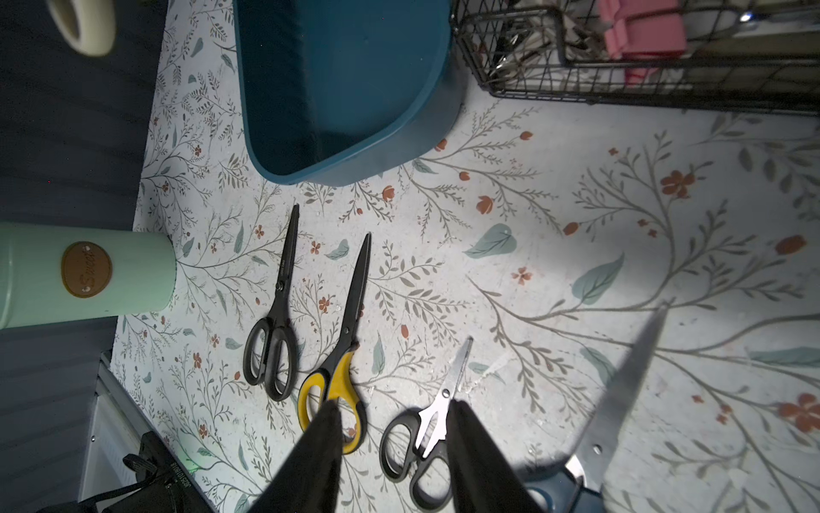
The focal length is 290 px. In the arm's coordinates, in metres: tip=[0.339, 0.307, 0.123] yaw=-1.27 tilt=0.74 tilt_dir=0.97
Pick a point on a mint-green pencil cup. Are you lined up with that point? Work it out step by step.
Mint-green pencil cup: pixel (72, 273)
Going straight down, the gripper lands at: (480, 348)
Error right in the image: about -0.401 m
Error up in the image: about 0.047 m
Image right, in the arm's axes = (cos(yaw), sin(yaw)) = (cos(-1.27), sin(-1.27)) = (0.296, -0.955)
Image up, in the arm's axes = (-sin(yaw), cos(yaw)) = (0.955, 0.296)
Move = error right * image right + error up * image up = -0.401 * (0.296, -0.955) + 0.047 * (0.955, 0.296) = (-0.074, 0.397) m
New position = tip + move = (0.339, 0.307) + (-0.074, 0.397) = (0.265, 0.704) m
Distance to move = sqrt((-0.074)^2 + 0.397^2) = 0.404 m
Lined up (within 0.02 m)? 0.404 >= 0.02, so no
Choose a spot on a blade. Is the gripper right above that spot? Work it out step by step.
Blade: pixel (599, 439)
Going straight down, the gripper lands at: (480, 348)
Error right in the image: about 0.064 m
Error up in the image: about -0.038 m
Image right, in the arm's axes = (cos(yaw), sin(yaw)) = (cos(-1.27), sin(-1.27)) = (0.296, -0.955)
Image up, in the arm's axes = (-sin(yaw), cos(yaw)) = (0.955, 0.296)
Move = error right * image right + error up * image up = 0.064 * (0.296, -0.955) + (-0.038) * (0.955, 0.296) = (-0.017, -0.072) m
New position = tip + move = (0.339, 0.307) + (-0.017, -0.072) = (0.322, 0.235) m
Distance to move = sqrt((-0.017)^2 + (-0.072)^2) = 0.074 m
Lined up (within 0.02 m)? 0.074 >= 0.02, so no
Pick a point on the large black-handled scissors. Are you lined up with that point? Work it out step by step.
Large black-handled scissors: pixel (271, 330)
Going straight down, the gripper lands at: (480, 348)
Error right in the image: about -0.201 m
Error up in the image: about -0.005 m (as if seen from straight overhead; perspective puts the point's pixel above the landing spot)
Image right, in the arm's axes = (cos(yaw), sin(yaw)) = (cos(-1.27), sin(-1.27)) = (0.296, -0.955)
Image up, in the arm's axes = (-sin(yaw), cos(yaw)) = (0.955, 0.296)
Move = error right * image right + error up * image up = -0.201 * (0.296, -0.955) + (-0.005) * (0.955, 0.296) = (-0.064, 0.190) m
New position = tip + move = (0.339, 0.307) + (-0.064, 0.190) = (0.275, 0.497) m
Distance to move = sqrt((-0.064)^2 + 0.190^2) = 0.200 m
Lined up (within 0.02 m)? 0.200 >= 0.02, so no
